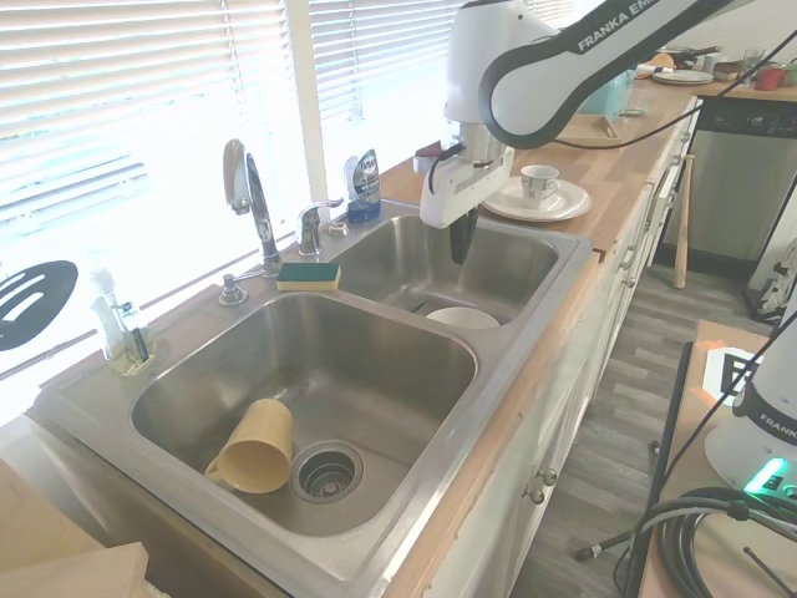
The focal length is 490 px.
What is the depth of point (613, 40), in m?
0.439
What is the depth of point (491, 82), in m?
0.497
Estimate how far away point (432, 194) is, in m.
0.617
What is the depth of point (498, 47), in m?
0.556
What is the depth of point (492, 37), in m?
0.550
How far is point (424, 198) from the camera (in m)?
0.626
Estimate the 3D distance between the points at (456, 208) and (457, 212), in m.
0.008
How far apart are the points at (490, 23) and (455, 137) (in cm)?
13.2
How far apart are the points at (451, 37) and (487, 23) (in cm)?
5.0
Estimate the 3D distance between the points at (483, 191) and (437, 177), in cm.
11.8
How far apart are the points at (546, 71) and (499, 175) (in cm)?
26.3
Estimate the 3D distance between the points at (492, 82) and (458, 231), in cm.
25.2
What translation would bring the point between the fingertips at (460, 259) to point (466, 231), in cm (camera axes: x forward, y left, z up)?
-4.5, -0.3, 3.8
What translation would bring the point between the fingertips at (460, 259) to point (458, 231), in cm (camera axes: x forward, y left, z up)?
-4.5, 0.8, 3.8
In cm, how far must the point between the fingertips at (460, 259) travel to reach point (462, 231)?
6.3
